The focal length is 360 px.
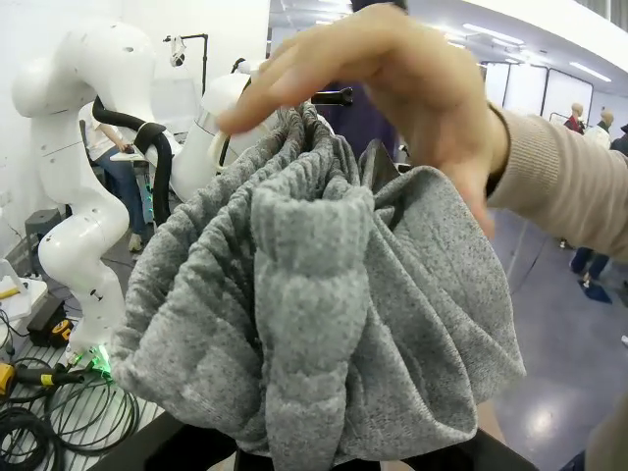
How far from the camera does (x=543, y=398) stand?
1.550m

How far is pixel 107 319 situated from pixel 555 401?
208.9 centimetres

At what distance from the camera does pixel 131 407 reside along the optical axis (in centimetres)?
66.3

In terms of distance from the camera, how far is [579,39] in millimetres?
2999

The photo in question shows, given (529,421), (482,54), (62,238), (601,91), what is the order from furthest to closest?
(482,54) > (601,91) > (529,421) > (62,238)

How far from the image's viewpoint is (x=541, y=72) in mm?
3940

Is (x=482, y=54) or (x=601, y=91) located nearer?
(x=601, y=91)

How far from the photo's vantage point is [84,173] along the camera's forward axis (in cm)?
62.1

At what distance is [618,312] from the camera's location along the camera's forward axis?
2.220m

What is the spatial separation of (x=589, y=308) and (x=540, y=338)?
82.5 centimetres

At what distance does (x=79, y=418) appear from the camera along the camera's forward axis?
61.0 cm

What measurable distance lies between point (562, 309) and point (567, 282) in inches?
21.06

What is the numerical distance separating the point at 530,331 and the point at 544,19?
144.34 inches

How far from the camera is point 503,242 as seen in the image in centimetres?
325.7

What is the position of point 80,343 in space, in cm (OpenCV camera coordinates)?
(-56.1, 22.7, 71.4)

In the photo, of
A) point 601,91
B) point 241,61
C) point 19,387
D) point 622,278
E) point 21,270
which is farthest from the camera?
point 601,91

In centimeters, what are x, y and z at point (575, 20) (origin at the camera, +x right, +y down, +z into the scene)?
(324.5, -284.7, 285.9)

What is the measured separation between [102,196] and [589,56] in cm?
547.3

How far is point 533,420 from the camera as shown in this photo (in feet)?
4.704

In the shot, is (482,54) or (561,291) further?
(482,54)

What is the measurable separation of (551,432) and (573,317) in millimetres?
1209

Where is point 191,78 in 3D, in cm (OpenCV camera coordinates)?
(-85.2, -119.2, 220.4)

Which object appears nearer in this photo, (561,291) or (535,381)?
(535,381)
